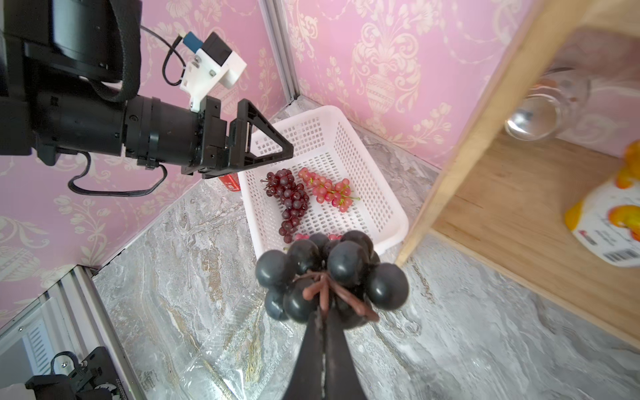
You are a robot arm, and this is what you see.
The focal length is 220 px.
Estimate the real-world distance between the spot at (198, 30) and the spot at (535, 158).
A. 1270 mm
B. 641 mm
B. 641 mm
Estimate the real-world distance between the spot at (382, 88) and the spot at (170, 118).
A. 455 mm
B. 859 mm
A. 455 mm
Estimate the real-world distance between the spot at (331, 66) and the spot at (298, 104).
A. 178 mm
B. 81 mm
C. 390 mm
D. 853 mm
A. 178 mm
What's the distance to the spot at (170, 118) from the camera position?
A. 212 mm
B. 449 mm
A. 212 mm
